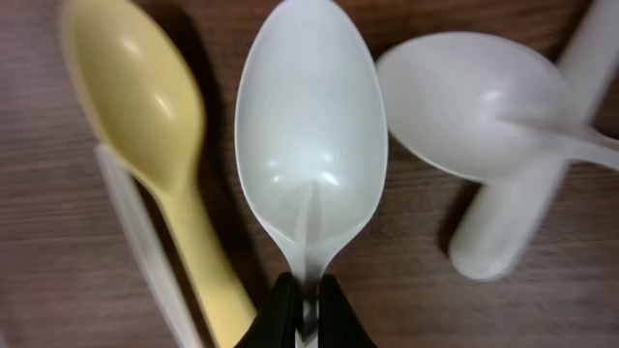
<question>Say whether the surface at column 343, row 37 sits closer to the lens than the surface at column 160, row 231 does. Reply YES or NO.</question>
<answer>YES.</answer>
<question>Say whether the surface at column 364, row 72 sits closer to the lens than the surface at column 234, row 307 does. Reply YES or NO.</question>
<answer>YES.</answer>
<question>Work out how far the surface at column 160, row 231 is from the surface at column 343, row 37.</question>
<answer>About 9.0 centimeters.</answer>
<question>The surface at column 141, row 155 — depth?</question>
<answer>Roughly 9.6 centimeters from the viewpoint.</answer>
